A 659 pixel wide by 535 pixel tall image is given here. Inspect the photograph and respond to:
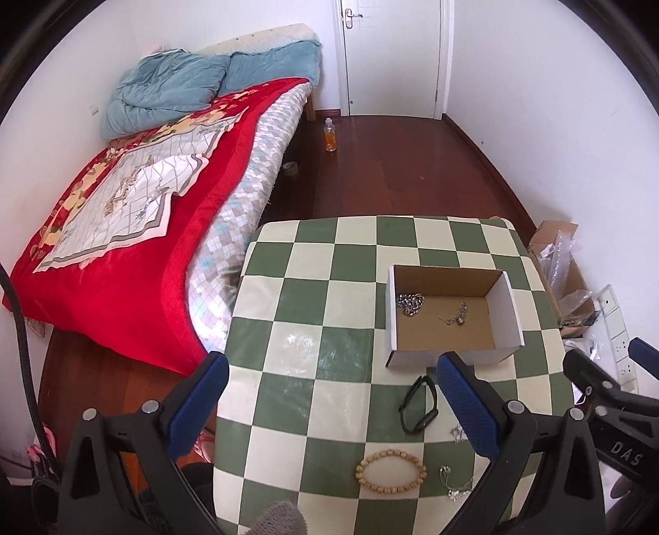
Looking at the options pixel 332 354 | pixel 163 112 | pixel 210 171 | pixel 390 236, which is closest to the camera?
pixel 332 354

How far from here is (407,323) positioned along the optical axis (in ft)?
1.116

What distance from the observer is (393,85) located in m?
1.570

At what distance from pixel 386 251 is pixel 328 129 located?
1.269 m

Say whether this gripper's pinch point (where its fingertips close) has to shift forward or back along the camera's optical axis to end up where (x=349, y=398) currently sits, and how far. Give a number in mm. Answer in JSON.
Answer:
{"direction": "forward", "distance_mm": 160}

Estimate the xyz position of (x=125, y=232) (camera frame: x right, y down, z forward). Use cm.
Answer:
(-48.9, -11.0, 44.4)

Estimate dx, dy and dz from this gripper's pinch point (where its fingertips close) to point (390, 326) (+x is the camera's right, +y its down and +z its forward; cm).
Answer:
(6.8, 1.9, 15.0)

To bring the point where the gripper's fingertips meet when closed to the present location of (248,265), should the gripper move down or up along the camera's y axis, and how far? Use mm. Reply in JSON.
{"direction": "up", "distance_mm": 59}

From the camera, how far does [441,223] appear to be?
448 mm

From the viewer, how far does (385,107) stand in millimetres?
1761

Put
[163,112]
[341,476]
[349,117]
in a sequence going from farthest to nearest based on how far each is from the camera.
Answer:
[349,117] → [163,112] → [341,476]

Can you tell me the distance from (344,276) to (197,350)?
0.983ft

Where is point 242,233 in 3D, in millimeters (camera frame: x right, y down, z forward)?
(-183, -95, 496)

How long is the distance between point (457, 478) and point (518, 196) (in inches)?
52.72

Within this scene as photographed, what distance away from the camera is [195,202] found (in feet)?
1.563

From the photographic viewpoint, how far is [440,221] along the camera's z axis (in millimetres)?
451

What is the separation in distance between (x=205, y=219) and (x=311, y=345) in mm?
323

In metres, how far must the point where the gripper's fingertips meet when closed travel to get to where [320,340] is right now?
0.214

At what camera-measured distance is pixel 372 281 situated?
0.387 metres

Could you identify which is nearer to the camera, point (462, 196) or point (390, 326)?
point (390, 326)

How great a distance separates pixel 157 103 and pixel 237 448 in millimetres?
1826

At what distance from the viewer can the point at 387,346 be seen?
0.305 m

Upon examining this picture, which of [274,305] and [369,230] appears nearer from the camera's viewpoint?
[274,305]

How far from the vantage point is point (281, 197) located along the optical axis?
47.63 inches

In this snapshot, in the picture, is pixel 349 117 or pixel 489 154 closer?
pixel 489 154

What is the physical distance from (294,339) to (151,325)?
11.40 inches

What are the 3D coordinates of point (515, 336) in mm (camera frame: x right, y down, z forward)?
(234, 72, 253)
